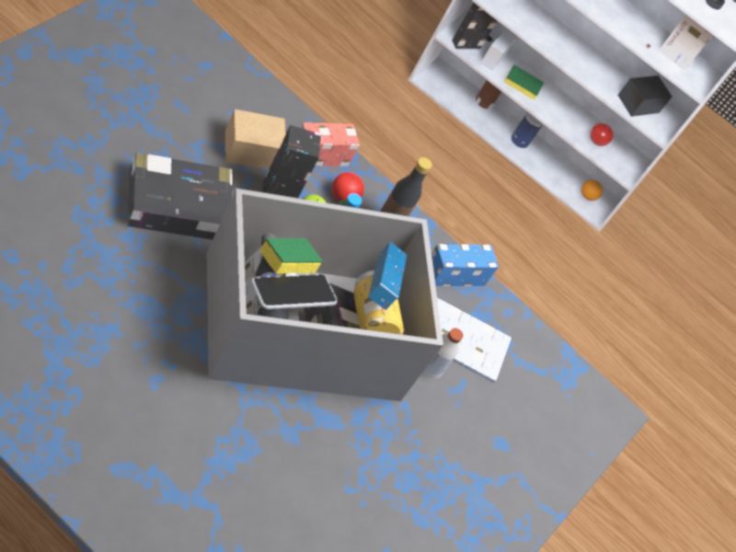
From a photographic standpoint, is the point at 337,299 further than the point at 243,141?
No

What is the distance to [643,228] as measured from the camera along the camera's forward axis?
445.2cm

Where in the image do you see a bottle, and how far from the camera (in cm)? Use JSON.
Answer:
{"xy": [408, 190], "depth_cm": 287.4}

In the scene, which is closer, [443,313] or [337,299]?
[337,299]

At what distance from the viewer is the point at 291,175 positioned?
2.84 meters

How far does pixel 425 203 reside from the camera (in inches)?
163.98

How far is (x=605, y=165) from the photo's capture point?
423.0 centimetres

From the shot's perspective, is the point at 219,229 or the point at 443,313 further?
the point at 443,313

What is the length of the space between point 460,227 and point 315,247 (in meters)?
1.43

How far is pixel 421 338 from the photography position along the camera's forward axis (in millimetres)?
2581

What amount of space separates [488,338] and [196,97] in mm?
839

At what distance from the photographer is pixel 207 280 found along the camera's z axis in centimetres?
275.2

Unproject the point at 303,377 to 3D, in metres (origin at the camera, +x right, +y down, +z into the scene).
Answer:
(-0.126, 0.198, 2.646)

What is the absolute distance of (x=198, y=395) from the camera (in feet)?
8.51

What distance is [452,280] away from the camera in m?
2.96

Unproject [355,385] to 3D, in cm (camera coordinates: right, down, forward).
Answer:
(-2.5, 21.7, 268.9)

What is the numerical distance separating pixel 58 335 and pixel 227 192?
488 mm

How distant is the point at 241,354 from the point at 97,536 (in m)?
0.43
